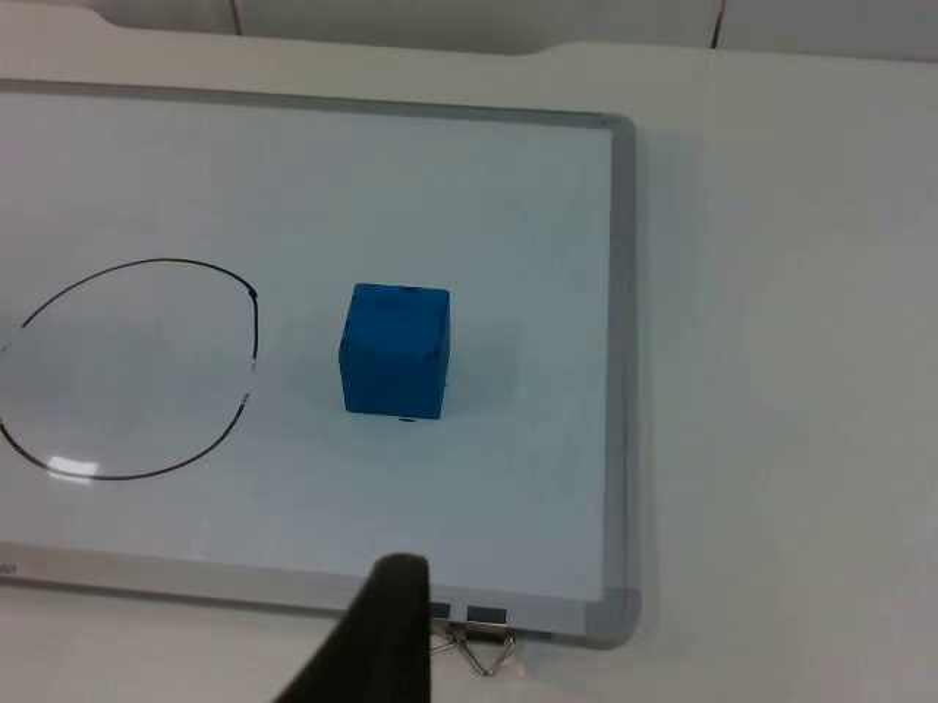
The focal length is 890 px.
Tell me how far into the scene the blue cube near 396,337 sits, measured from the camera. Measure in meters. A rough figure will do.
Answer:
about 0.43 m
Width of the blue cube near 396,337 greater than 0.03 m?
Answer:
yes
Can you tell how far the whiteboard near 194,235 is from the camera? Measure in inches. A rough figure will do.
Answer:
about 22 in
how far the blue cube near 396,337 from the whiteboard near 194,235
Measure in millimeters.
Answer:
about 199 mm
